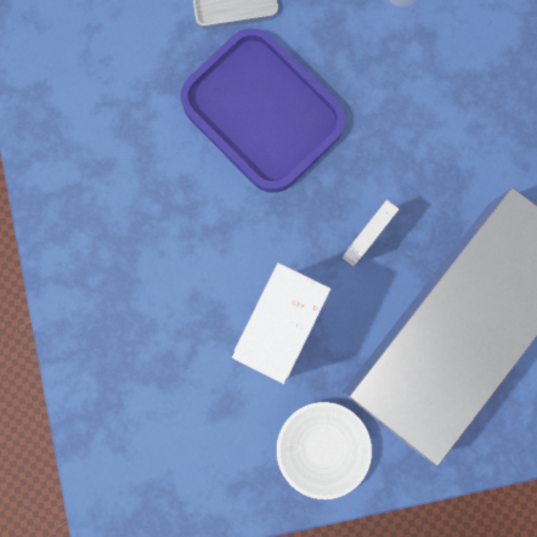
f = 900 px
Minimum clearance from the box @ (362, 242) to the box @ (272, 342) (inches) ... 1.8
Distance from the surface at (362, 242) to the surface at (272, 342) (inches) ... 5.3
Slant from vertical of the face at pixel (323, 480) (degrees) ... 45
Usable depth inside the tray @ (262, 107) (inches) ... 0.6
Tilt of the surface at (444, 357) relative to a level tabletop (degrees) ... 0
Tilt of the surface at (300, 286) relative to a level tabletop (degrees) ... 0
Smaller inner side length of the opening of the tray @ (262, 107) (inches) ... 3.8
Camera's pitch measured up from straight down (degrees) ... 6
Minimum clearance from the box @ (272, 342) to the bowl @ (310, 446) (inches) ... 1.2
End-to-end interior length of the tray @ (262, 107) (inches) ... 5.1
